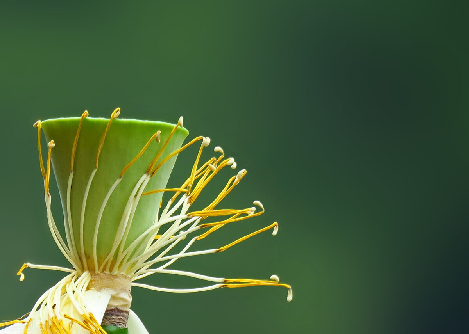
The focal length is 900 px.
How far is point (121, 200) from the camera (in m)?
0.199
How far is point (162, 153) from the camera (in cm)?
19.8
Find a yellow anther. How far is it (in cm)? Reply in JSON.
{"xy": [76, 139], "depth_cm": 19.0}
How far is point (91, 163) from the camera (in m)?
0.195
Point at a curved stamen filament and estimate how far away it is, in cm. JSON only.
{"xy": [88, 186], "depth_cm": 19.4}
